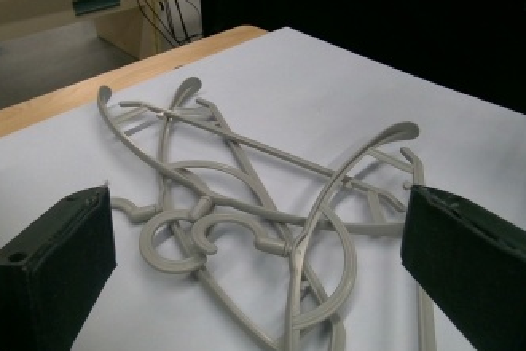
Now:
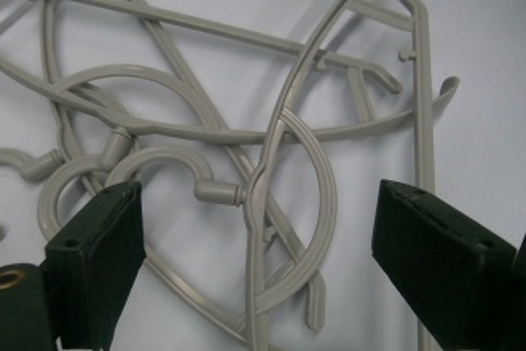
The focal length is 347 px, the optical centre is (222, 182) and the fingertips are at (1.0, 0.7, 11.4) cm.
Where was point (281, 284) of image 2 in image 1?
[312, 312]
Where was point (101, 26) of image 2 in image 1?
[199, 140]
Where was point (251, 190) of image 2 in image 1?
[295, 246]
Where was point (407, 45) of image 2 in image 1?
[409, 180]
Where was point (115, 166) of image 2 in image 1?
[199, 219]
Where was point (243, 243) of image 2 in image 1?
[285, 283]
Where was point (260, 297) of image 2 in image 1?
[296, 319]
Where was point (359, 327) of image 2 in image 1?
out of view
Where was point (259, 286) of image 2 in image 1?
[296, 310]
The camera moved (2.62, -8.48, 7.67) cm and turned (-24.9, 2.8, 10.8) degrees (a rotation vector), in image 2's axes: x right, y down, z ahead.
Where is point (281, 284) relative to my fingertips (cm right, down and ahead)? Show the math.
Same point in image 1: (312, 312)
Lens distortion: small
With the camera's turn undone = (312, 312) rotated by (24.9, -2.8, -10.8) degrees = (297, 140)
Disparity in y = 140 − 284 = -144 px
Pixels from centre = 140 − 182 = -42 px
Depth = (focal length × move down − pixels from centre × move ahead) / disparity = (347 × (-8.48) − (-42) × 7.67) / (-144) = (-2942.56 − (-322.14)) / (-144) = -2620.42 / (-144) = 18.2 cm
Right of the camera = (x − centre x) × depth / focal length = (281 − 222) × 18.2 / 347 = 3.1 cm
Down from the camera = (y − centre y) × depth / focal length = (284 − 182) × 18.2 / 347 = 5.3 cm
Offset = (right, down, depth) − fingertips = (3.1, 5.3, 18.2) − (1.0, 0.7, 11.4) = (2.1, 4.6, 6.8) cm
Would closing now pinch that exact spot? no
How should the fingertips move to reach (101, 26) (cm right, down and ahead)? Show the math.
Same point in image 1: (199, 140)
Lens distortion: small
With the camera's turn undone = (199, 140) rotated by (24.9, -2.8, -10.8) degrees = (152, -25)
Disparity in x = 152 − 101 = 51 px
Pixels from centre = 152 − 222 = -70 px
Depth = (focal length × move right − pixels from centre × move ahead) / disparity = (347 × 2.62 − (-70) × 7.67) / 51 = (909.14 − (-536.9)) / 51 = 1446.04 / 51 = 28.4 cm
Right of the camera = (x − centre x) × depth / focal length = (101 − 222) × 28.4 / 347 = -9.9 cm
Down from the camera = (y − centre y) × depth / focal length = (26 − 182) × 28.4 / 347 = -12.8 cm
Offset = (right, down, depth) − fingertips = (-9.9, -12.8, 28.4) − (1.0, 0.7, 11.4) = (-10.9, -13.5, 17.0) cm
Would closing now pinch that exact spot? no
